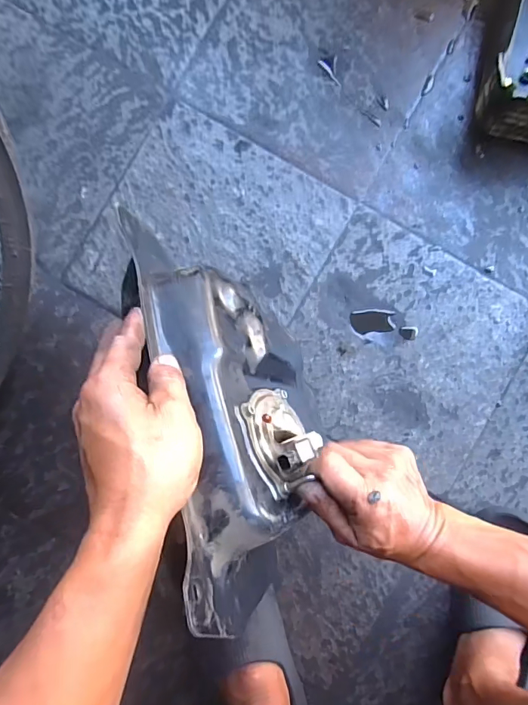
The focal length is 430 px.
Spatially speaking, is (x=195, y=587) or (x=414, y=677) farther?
(x=414, y=677)

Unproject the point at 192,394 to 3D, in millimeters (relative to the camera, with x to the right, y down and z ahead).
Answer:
(-49, 33, 317)

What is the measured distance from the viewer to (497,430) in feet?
1.731

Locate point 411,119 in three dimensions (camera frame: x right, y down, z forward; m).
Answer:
(0.206, -0.312, 0.599)

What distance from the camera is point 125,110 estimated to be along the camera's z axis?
2.120 feet

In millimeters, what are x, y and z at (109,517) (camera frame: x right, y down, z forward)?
(-83, 93, 240)

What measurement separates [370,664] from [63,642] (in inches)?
18.13

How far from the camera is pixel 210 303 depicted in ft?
1.169

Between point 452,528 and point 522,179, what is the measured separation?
19.55 inches

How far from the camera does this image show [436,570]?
0.305 meters

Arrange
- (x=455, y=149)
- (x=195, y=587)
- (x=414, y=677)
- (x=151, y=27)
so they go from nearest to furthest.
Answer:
(x=195, y=587), (x=414, y=677), (x=455, y=149), (x=151, y=27)

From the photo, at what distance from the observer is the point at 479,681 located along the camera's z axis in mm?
396

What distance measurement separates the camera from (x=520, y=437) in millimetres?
524

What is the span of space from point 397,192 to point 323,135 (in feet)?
0.419

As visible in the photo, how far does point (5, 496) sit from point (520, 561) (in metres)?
0.625

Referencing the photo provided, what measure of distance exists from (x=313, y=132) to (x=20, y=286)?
1.369 feet

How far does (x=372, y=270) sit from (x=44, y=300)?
442mm

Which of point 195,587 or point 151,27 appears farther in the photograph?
point 151,27

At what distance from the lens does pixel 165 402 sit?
270mm

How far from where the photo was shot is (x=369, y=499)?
29.1 cm

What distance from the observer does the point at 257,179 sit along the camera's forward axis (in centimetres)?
61.4

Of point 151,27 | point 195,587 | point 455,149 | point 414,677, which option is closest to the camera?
point 195,587

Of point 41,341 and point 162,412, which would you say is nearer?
point 162,412
